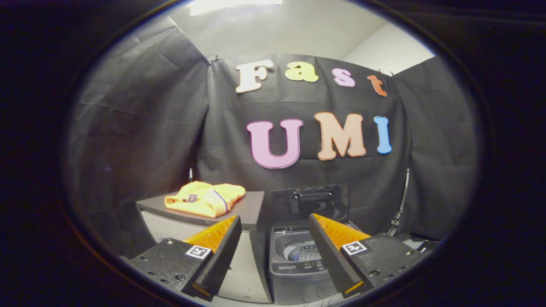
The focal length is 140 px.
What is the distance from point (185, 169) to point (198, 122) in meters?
0.33

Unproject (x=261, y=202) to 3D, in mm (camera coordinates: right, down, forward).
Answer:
(-43, 149, 401)

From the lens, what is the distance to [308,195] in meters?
0.55

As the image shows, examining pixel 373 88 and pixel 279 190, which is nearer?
pixel 279 190

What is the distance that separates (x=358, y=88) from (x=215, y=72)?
1037 mm

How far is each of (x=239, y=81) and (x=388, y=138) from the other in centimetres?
111.1

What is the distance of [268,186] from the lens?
2.577 ft

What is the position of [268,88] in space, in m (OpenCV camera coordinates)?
(-0.049, -0.502, 0.765)

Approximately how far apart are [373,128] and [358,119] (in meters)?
0.14

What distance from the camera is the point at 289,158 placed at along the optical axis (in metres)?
0.77

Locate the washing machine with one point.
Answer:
(294, 260)

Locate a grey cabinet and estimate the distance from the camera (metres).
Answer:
(249,209), 0.333 metres

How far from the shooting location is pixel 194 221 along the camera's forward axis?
24.3 cm

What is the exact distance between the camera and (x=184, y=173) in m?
0.68

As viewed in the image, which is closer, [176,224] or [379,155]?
[176,224]

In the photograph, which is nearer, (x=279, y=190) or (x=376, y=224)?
(x=279, y=190)

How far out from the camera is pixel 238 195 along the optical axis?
1.381ft

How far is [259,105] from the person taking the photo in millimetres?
771

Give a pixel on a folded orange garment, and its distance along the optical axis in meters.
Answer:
(206, 198), 0.285 meters

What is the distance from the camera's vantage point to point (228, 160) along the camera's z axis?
31.27 inches
